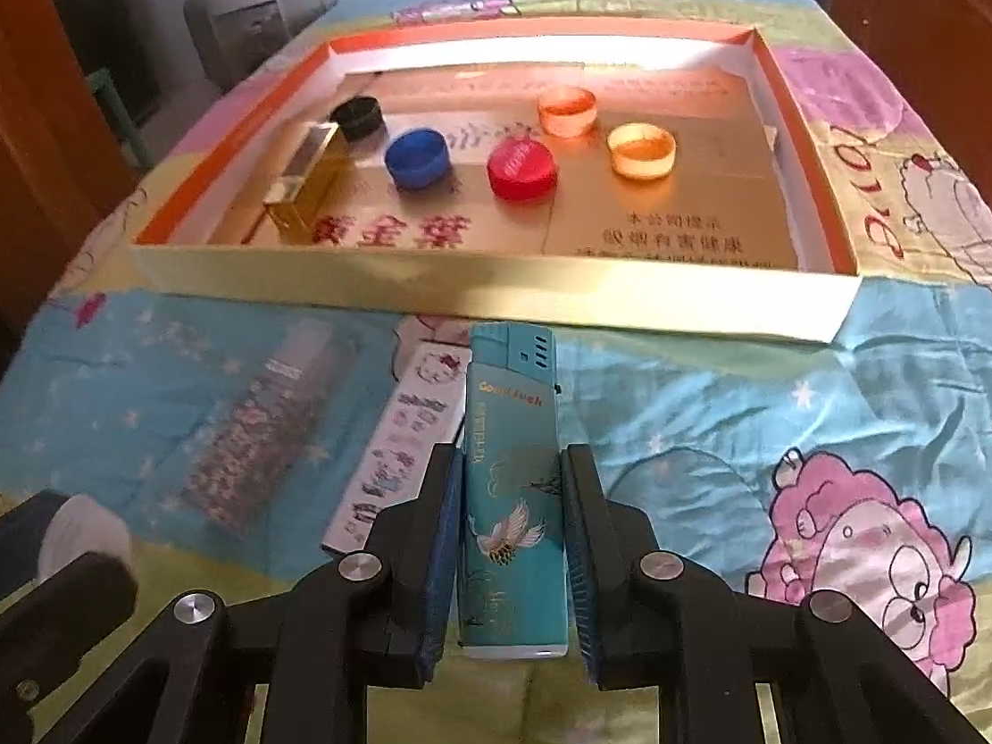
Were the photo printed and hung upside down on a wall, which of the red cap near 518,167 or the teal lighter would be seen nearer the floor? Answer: the red cap
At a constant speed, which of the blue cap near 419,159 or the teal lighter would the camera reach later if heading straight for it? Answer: the blue cap
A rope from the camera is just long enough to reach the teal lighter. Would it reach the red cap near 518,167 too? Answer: no
